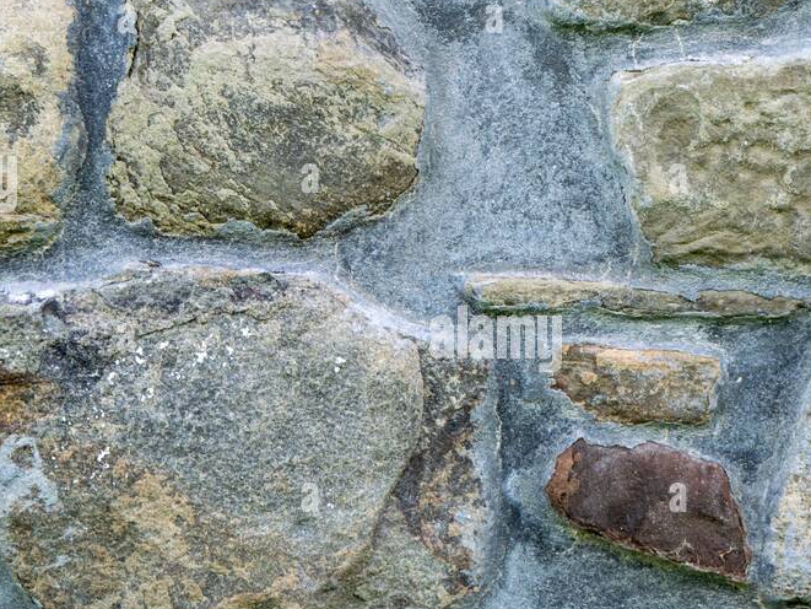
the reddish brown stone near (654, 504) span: 0.15 meters
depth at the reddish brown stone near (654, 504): 1.40 meters
